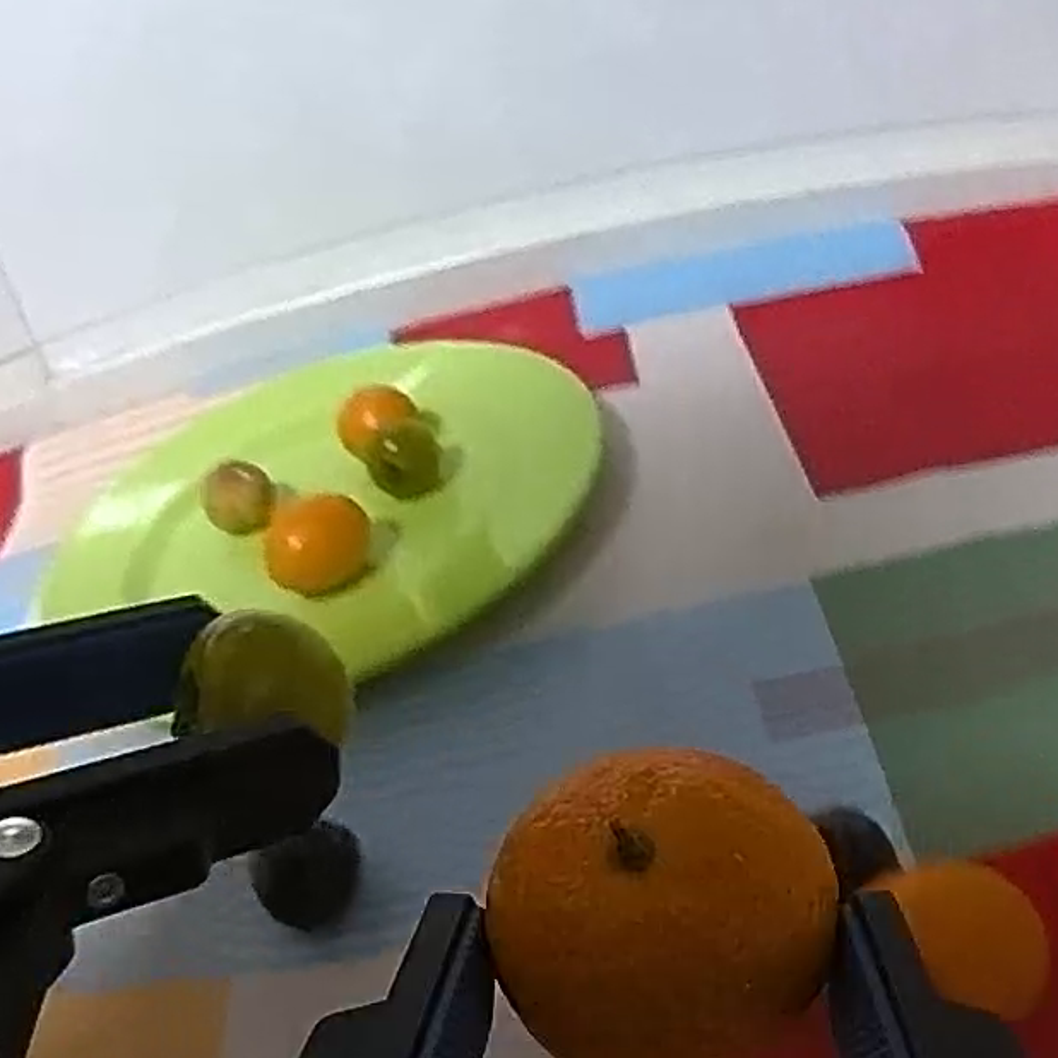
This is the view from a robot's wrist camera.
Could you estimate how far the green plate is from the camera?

approximately 370 millimeters

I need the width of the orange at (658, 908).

approximately 37 millimeters

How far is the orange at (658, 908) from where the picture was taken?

approximately 101 millimeters

